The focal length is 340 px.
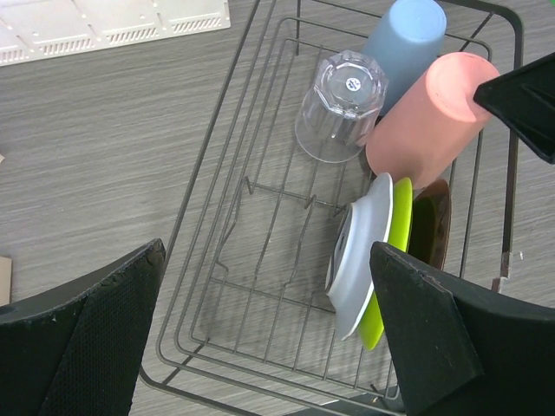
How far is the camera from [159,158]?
0.39 metres

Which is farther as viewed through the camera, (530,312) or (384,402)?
(384,402)

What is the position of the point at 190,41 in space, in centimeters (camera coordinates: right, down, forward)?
(-11.2, -21.5, 43.1)

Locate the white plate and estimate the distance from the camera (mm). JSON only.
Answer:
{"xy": [363, 248], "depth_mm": 249}

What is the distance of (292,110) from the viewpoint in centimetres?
41.2

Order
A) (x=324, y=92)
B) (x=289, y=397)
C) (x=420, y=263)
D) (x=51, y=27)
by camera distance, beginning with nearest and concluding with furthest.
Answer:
(x=420, y=263) → (x=289, y=397) → (x=324, y=92) → (x=51, y=27)

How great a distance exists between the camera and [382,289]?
13.4 cm

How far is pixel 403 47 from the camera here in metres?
0.30

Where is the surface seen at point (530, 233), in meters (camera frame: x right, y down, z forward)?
(0.287, 0.027, 0.384)

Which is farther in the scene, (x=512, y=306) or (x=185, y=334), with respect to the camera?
(x=185, y=334)

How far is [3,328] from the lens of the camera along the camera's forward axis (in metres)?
0.06

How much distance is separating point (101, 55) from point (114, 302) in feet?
1.39

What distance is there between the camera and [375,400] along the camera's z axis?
33.7 cm

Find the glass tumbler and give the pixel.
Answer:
[340, 104]

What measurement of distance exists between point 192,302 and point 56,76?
0.32 metres

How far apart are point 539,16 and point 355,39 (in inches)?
10.10

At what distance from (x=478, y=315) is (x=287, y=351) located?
0.30m

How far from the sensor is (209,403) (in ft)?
0.77

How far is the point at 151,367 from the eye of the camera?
338 millimetres
